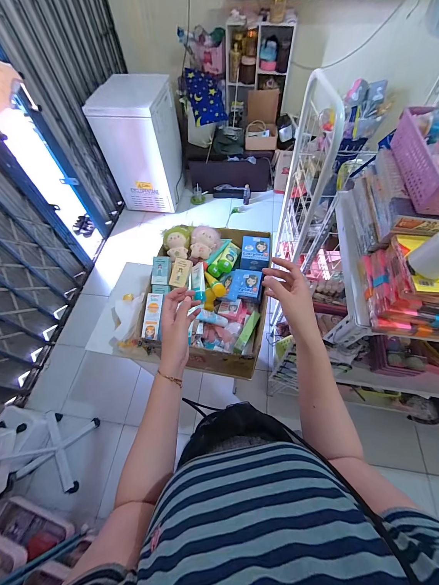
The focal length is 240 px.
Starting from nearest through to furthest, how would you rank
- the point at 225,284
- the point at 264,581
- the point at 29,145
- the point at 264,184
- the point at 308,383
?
the point at 264,581
the point at 308,383
the point at 225,284
the point at 29,145
the point at 264,184

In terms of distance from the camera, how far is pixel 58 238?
5.057 ft

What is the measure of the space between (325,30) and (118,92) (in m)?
1.590

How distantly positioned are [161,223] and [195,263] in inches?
61.87

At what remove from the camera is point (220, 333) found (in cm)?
70.1

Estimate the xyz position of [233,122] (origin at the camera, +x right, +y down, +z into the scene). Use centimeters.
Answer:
(12.8, -150.7, 210.1)

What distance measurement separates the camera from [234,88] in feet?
6.401

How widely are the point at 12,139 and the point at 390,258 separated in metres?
2.253

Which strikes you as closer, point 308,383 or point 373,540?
point 373,540

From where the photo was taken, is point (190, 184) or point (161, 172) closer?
point (161, 172)

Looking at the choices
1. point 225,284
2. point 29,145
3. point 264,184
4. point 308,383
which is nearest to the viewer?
point 308,383

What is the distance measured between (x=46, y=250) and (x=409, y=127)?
1.768m

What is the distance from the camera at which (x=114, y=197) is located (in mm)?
2086

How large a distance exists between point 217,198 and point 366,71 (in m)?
1.445

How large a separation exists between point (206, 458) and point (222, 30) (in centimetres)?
255.1

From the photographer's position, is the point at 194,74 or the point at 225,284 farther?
the point at 194,74

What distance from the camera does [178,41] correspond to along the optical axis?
1.869 metres

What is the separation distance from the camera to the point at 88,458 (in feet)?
4.026

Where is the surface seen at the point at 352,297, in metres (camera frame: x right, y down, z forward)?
(0.275, 0.011, 0.490)

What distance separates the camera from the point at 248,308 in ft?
2.450

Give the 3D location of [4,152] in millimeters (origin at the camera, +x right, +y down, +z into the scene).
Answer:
(-1049, -683, 1154)

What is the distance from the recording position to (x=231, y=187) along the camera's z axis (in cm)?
216.1

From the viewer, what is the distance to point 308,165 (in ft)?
2.888
